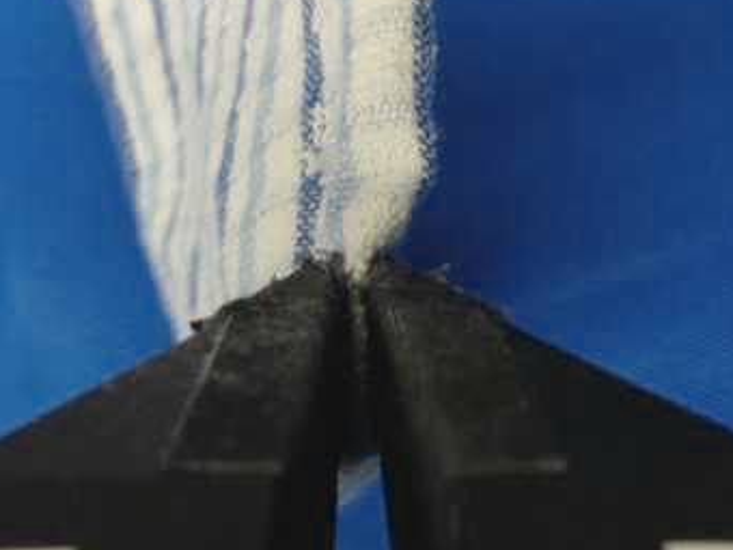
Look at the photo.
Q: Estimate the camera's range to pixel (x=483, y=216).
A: 12.0in.
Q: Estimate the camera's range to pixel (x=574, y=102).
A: 12.2in.
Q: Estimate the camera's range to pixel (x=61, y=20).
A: 12.5in.
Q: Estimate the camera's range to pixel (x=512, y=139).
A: 12.2in.
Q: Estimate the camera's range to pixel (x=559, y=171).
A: 12.1in.
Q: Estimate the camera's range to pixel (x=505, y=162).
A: 12.1in.
